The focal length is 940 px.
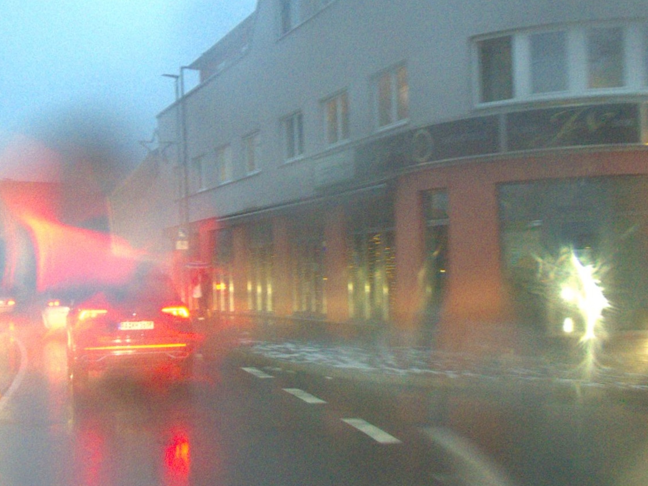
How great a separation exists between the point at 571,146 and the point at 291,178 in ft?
35.1

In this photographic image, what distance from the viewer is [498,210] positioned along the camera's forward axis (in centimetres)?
1877

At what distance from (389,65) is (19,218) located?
4785 cm

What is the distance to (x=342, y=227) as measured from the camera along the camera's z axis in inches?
945

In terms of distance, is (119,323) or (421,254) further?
(421,254)

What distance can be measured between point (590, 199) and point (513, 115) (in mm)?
2162

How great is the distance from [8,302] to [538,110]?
29956 mm

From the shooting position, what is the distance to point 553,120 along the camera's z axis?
18.1 m

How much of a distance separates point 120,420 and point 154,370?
808 mm

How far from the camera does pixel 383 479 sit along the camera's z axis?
23.0 feet

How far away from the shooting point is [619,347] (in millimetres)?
17741

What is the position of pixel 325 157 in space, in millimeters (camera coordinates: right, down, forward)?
(35, -2154, 24777)

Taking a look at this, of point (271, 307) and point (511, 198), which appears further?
point (271, 307)

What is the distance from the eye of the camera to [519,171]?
18449 mm

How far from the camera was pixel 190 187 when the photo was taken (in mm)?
37135

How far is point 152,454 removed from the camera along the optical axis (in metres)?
12.9

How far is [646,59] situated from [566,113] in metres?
1.81

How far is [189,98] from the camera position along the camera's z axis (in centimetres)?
3697

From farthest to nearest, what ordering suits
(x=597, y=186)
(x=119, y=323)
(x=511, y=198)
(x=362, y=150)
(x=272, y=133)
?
(x=272, y=133)
(x=362, y=150)
(x=511, y=198)
(x=597, y=186)
(x=119, y=323)

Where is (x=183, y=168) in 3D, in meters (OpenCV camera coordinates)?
(-5.93, -3.00, 39.35)

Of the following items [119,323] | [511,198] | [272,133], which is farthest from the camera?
[272,133]

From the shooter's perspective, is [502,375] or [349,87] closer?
[502,375]

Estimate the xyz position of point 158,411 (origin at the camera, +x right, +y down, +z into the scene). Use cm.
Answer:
(-233, 226, 1302)
